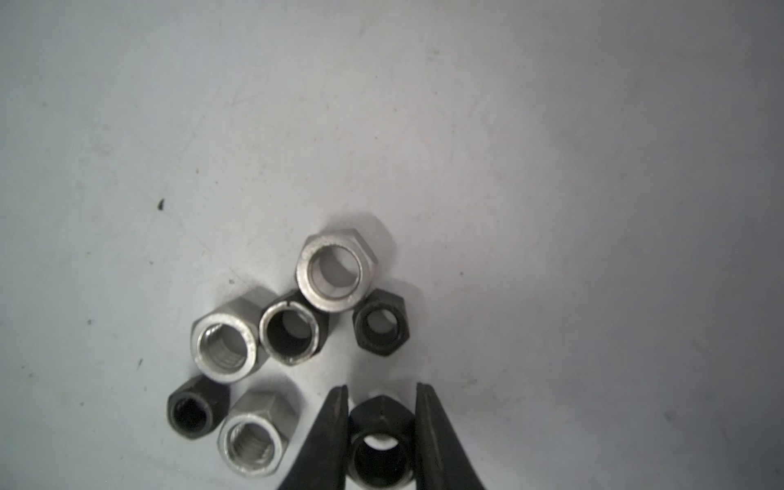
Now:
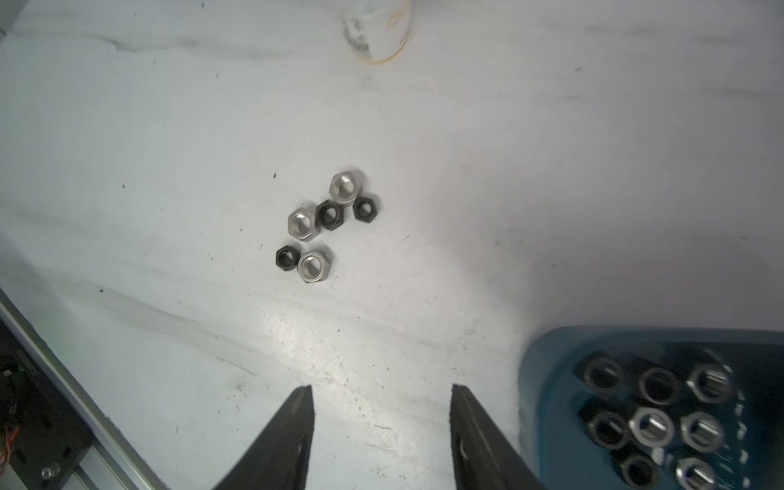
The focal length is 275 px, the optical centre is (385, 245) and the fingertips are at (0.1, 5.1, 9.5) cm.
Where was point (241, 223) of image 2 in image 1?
[89, 306]
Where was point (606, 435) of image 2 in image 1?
out of view
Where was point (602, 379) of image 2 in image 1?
out of view
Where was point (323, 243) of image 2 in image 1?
[283, 376]
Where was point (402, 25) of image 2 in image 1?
out of view
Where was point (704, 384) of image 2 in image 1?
out of view
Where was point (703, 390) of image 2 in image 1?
out of view
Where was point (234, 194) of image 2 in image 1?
[72, 243]
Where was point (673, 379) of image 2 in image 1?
out of view
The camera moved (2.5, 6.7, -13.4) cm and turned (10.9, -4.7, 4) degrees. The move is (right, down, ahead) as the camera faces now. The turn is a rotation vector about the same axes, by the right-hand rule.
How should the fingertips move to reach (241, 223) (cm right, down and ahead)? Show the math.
In image 1: (89, 306)
Lens distortion: small
With the camera's turn undone = (89, 306) rotated by (-10.9, 4.7, -4) degrees = (123, 376)
Shift in y = 376 - 223 = 153 px
Pixels from centre = 376 - 245 = 131 px
Depth = (focal length * move down - pixels from centre * move ahead) / shift = (275 * 6.7 - 131 * (-13.4)) / 153 = (1842.5 - (-1755.4)) / 153 = 3597.9 / 153 = 23.5 cm
Right of the camera = (x - centre x) * depth / focal length = (241 - 385) * 23.5 / 275 = -12.3 cm
Down from the camera = (y - centre y) * depth / focal length = (223 - 245) * 23.5 / 275 = -1.9 cm
From the fingertips = (right, down, depth) - fingertips = (-12.3, -1.9, 23.5) - (0.1, 5.1, 9.5) = (-12.4, -7.0, 14.0) cm
Between the fingers? no
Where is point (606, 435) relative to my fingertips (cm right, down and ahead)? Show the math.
In image 1: out of view, so can't triangulate
Estimated depth: about 18.3 cm
Right of the camera: about 14.8 cm
Down from the camera: about 11.9 cm
From the fingertips = (right, down, depth) - fingertips = (14.8, 11.9, 18.3) - (0.1, 5.1, 9.5) = (14.7, 6.8, 8.8) cm
Between the fingers? no
